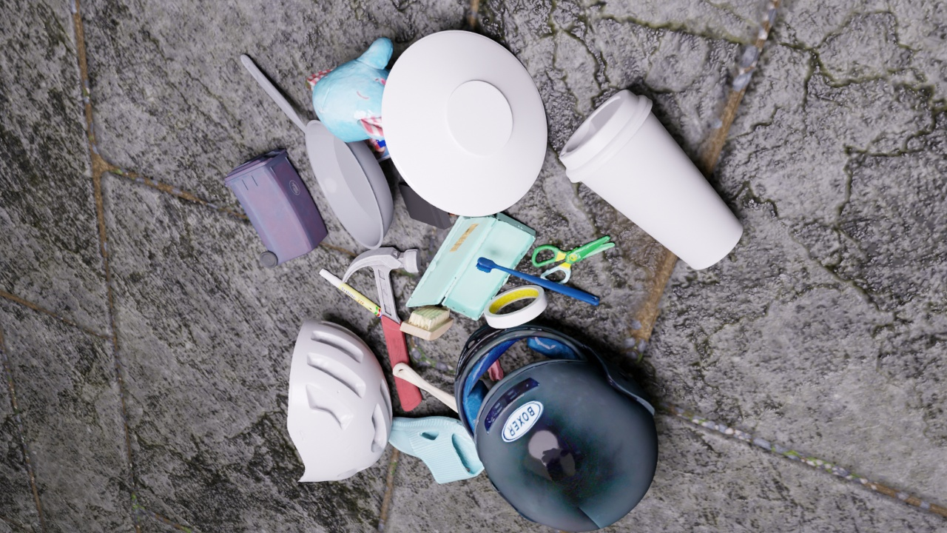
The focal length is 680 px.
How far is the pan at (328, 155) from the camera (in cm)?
98.8
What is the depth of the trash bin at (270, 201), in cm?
106.5
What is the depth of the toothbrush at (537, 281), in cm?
97.5
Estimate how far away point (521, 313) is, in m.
0.984
